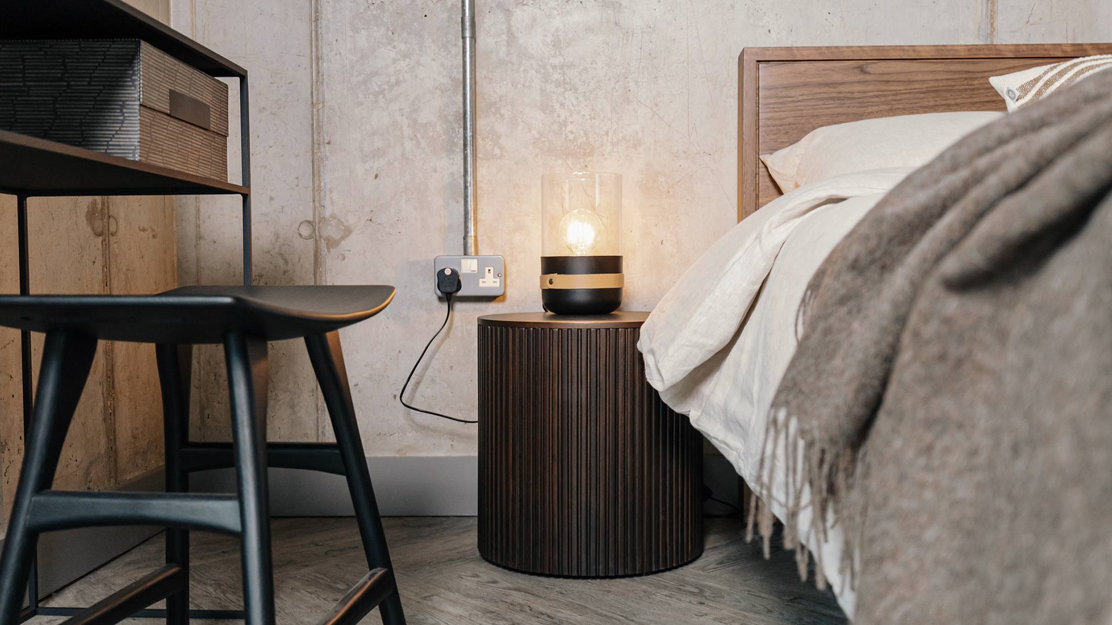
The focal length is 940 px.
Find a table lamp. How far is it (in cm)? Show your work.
Pixel: (581, 242)
Edge pixels: (581, 171), (581, 314)
Apparent size = 314 - 171 = 143 px
True size ≈ 29.9 cm
Distance = focal length * true size / apparent size = 940 * 29.9 / 143 = 196.5 cm
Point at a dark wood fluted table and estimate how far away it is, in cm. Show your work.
Pixel: (581, 452)
Edge pixels: (525, 314), (632, 574)
Apparent size = sqrt((632 - 525)^2 + (574 - 314)^2) = 281 px
True size ≈ 51.5 cm
Distance = focal length * true size / apparent size = 940 * 51.5 / 281 = 172.3 cm
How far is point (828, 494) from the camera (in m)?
0.87
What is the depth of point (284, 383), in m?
2.13
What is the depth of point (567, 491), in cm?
171.8
